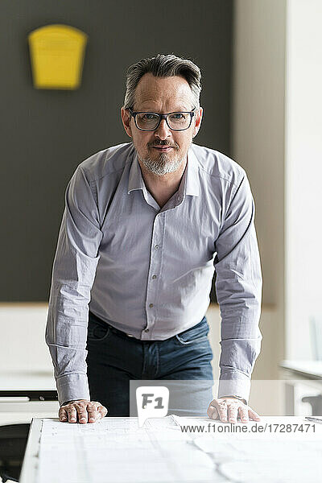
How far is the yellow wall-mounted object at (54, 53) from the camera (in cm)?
432.8
